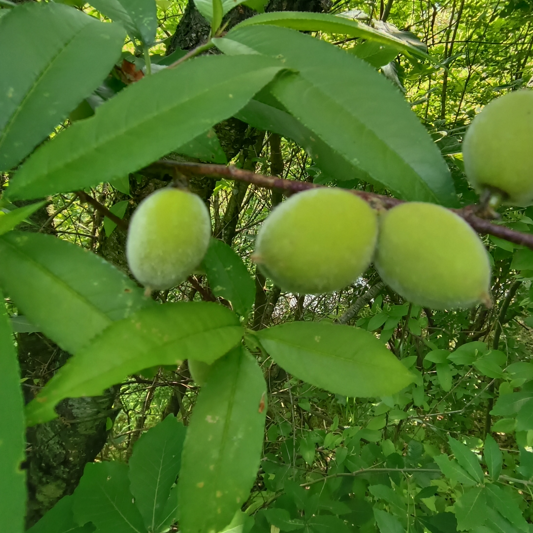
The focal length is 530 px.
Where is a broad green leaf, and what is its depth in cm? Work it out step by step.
Location: (143, 124)
Edge pixels: (10, 190), (271, 60)
Size in pixels = sqrt((271 - 10)**2 + (190 - 60)**2) = 292 px
True size ~ 8.1 cm
Depth = focal length * true size / size in pixels = 530 * 8.1 / 292 = 14.7 cm
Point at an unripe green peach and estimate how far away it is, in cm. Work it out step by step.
Location: (316, 240)
Edge pixels: (259, 264), (375, 217)
Size in pixels = sqrt((375 - 259)**2 + (264 - 217)**2) = 125 px
True size ~ 3.5 cm
Depth = focal length * true size / size in pixels = 530 * 3.5 / 125 = 14.8 cm
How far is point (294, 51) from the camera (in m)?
0.167
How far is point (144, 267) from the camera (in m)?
0.151
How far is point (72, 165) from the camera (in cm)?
14.5
